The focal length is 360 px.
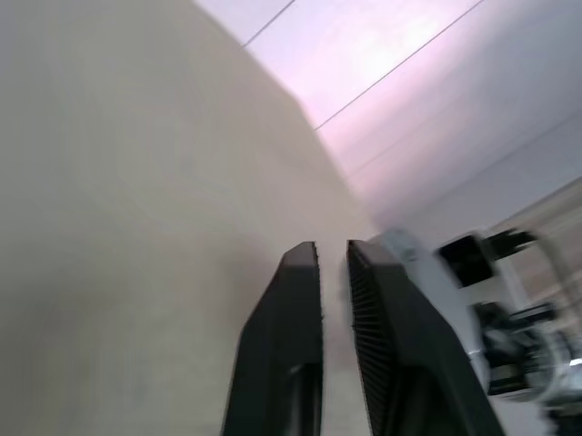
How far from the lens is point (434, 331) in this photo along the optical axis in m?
0.064

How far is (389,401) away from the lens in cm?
6.4

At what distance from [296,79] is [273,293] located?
2.501 feet

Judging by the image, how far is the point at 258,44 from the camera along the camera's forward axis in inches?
25.96

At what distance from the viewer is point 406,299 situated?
0.225 feet

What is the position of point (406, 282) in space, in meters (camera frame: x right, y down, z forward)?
(0.023, 0.012, 0.072)

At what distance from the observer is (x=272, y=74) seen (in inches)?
28.66

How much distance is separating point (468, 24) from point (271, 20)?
481 millimetres

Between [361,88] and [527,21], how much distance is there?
0.432 meters

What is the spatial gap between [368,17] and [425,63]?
220 millimetres

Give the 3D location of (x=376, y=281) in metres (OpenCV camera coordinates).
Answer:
(0.017, 0.012, 0.073)

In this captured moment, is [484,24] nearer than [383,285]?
No

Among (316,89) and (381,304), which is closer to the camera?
(381,304)

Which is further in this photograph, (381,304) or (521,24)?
(521,24)

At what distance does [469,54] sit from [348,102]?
324 mm

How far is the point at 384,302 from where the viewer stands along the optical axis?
6.8 cm

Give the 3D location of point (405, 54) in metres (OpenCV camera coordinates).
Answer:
(0.259, -0.391, 0.809)

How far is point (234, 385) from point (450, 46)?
0.971 meters

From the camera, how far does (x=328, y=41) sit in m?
0.714

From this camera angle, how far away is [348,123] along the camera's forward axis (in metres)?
0.921

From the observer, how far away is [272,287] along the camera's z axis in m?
0.072
